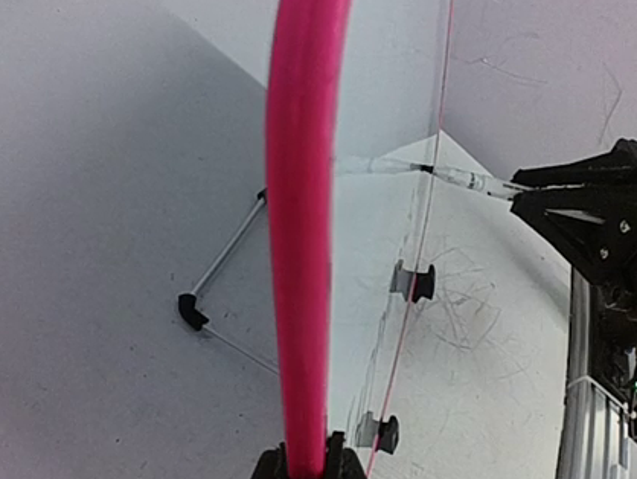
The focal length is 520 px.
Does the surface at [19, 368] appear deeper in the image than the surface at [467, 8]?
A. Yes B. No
B.
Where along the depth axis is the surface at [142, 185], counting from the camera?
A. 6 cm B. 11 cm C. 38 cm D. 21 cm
C.
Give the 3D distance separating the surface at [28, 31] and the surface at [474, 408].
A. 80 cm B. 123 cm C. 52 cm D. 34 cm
C.
